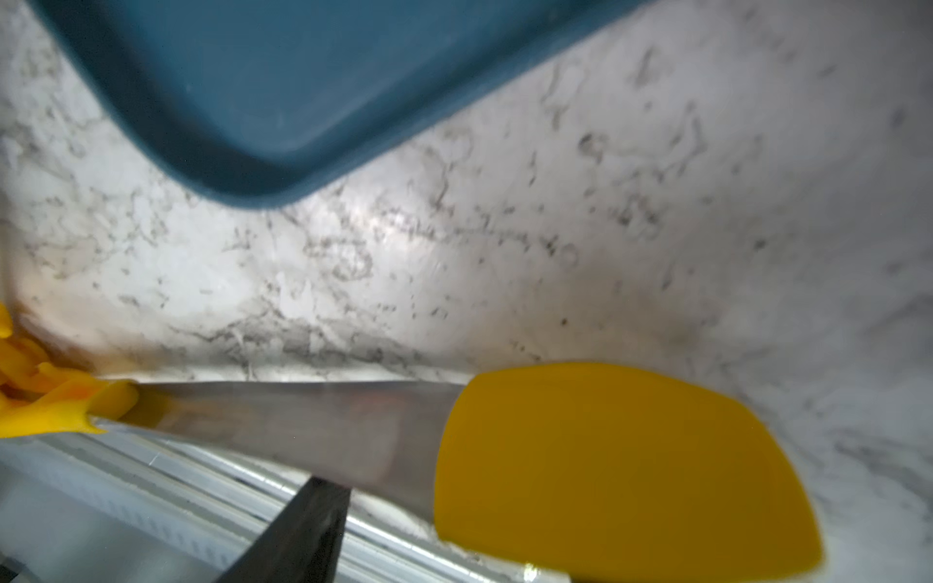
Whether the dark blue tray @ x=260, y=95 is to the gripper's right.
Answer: nope
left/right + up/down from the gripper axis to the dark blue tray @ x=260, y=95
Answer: left by 45 millimeters, then up by 90 millimeters
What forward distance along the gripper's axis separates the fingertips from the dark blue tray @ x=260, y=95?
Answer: 22 millimeters
